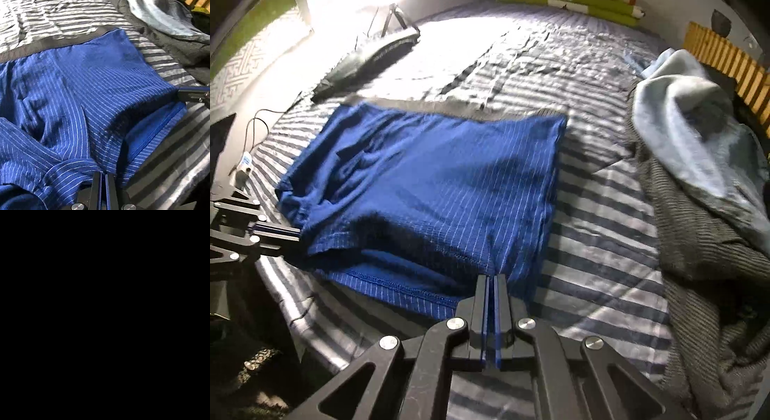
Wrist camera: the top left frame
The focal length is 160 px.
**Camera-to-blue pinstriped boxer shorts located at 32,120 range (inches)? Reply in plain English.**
It's about 6.4 inches away.

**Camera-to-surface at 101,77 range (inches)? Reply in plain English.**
It's about 8.5 inches away.

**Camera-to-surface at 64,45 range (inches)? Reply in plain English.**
It's about 10.1 inches away.

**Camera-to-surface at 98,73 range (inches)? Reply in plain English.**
It's about 8.6 inches away.

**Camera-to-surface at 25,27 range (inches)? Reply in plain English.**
It's about 10.3 inches away.

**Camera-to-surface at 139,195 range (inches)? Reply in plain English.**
It's about 6.2 inches away.

